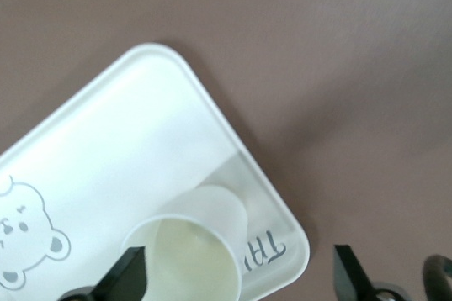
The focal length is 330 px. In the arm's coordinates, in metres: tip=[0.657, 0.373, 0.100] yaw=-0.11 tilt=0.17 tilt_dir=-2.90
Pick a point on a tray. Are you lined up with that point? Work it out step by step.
Tray: pixel (116, 141)
Where the gripper would land: (265, 187)
Gap right in the image ≈ -0.121 m
Gap up in the image ≈ 0.036 m
Image right, in the arm's axes = (cos(yaw), sin(yaw)) = (cos(-0.11), sin(-0.11)) = (0.994, -0.110)
Image up, in the arm's axes = (-sin(yaw), cos(yaw)) = (0.110, 0.994)
Move = gap right × image right + gap up × image up = -0.121 × (0.994, -0.110) + 0.036 × (0.110, 0.994) = (-0.116, 0.049) m
Goal = tip + move = (0.657, 0.373) + (-0.116, 0.049) = (0.541, 0.422) m
Length of the move = √((-0.116)² + 0.049²) = 0.126 m
Lined up (within 0.02 m)? 0.126 ≥ 0.02, so no
